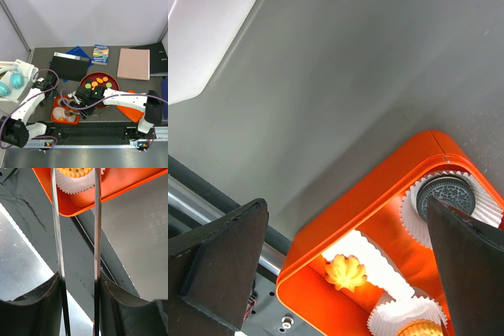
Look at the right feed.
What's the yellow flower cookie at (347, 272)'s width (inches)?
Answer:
1.5 in
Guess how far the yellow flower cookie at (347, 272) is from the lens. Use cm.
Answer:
26.2 cm
